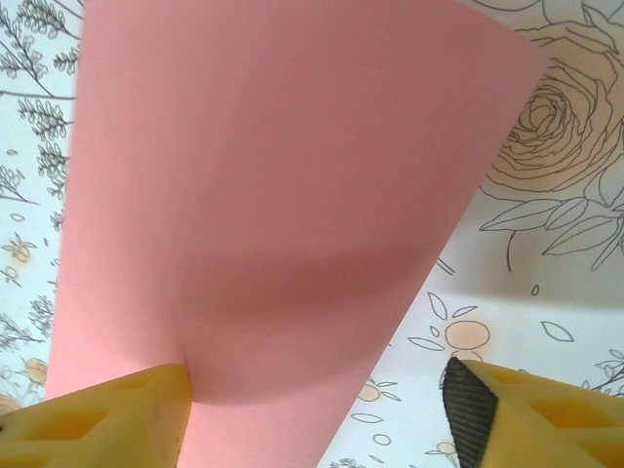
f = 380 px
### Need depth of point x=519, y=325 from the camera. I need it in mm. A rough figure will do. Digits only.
111

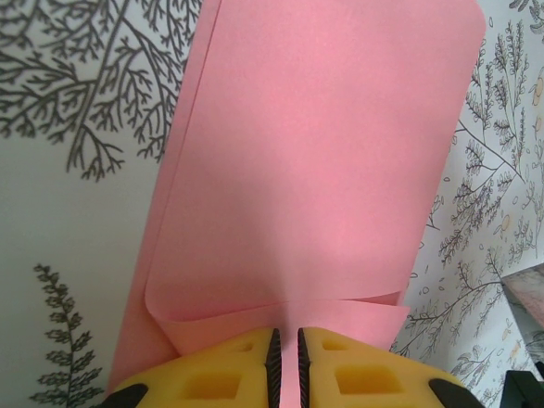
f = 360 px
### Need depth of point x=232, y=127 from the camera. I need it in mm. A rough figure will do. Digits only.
75

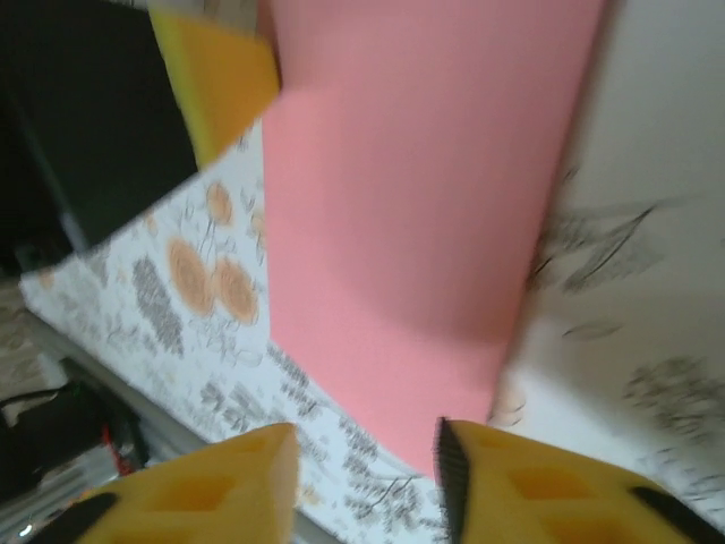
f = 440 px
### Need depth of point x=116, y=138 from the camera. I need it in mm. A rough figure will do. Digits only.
95

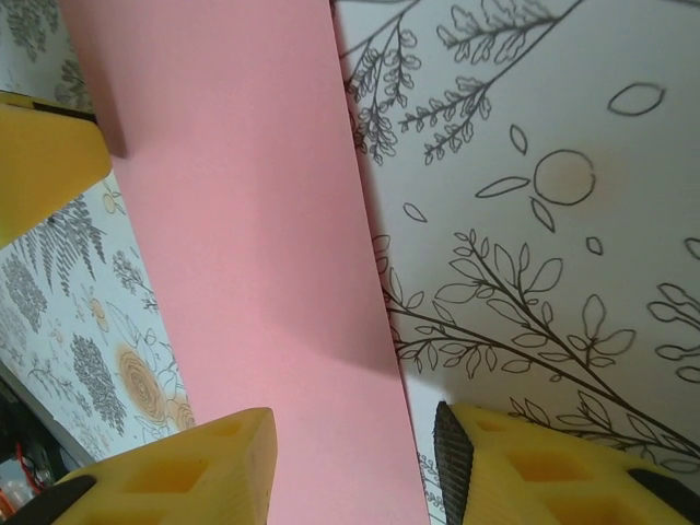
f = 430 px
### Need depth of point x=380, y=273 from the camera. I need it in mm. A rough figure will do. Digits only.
95

